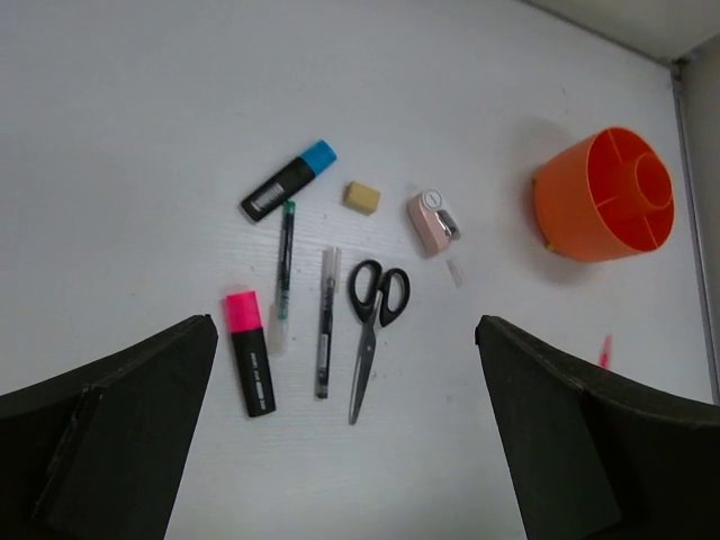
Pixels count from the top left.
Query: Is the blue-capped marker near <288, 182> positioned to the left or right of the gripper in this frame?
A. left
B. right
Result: A
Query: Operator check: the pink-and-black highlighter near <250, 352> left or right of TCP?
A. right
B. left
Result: B
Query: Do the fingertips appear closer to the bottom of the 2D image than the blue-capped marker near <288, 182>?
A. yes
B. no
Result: A
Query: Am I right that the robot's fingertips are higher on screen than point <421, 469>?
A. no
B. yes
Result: B
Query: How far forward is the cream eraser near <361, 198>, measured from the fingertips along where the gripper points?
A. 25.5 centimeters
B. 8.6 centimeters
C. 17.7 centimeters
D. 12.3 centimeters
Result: A
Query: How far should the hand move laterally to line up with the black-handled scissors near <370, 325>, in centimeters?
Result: Right 1.4 centimeters.
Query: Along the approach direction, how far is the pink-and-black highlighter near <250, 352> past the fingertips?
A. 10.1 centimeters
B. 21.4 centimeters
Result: A
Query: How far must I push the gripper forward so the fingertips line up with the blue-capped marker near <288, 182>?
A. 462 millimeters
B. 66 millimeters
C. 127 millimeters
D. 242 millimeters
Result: D
